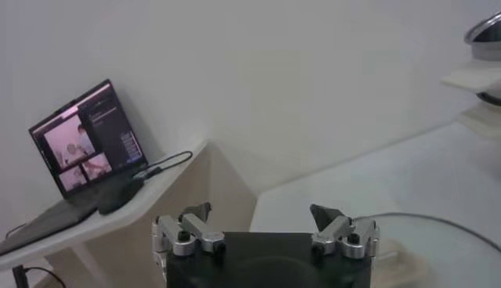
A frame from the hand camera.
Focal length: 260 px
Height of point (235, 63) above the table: 33.9 centimetres
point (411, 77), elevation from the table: 13.2 centimetres
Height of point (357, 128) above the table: 6.9 centimetres
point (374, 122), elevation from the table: 6.6 centimetres
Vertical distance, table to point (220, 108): 25.8 centimetres
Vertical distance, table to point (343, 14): 32.0 centimetres
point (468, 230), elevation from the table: 0.0 centimetres
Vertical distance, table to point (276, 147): 9.9 centimetres
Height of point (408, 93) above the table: 10.3 centimetres
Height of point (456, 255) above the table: 0.0 centimetres
